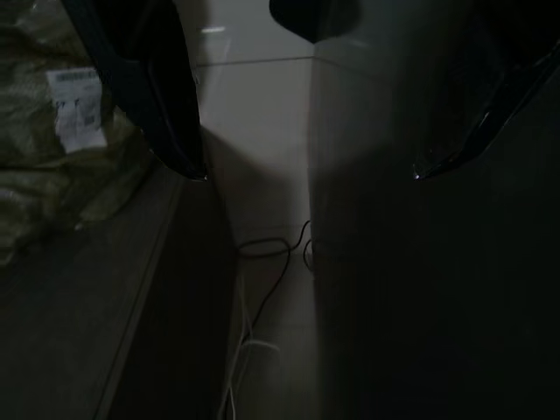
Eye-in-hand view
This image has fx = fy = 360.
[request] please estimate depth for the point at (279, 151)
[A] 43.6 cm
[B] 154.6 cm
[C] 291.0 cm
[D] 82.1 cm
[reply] D
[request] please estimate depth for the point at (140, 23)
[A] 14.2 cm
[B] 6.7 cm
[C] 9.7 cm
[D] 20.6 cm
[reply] B
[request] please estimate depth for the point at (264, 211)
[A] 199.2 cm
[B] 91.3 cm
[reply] B
